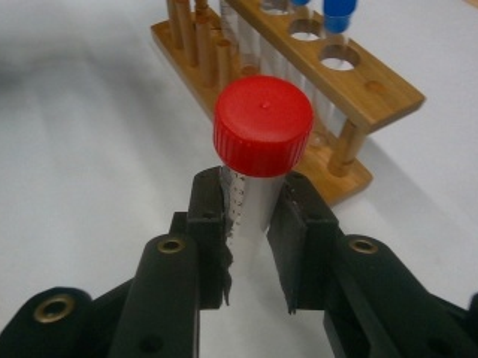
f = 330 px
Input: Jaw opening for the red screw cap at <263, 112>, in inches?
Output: 0.7
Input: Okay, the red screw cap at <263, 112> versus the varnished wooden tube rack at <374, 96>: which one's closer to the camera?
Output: red screw cap
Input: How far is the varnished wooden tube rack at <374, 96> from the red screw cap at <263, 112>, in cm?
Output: 12.4
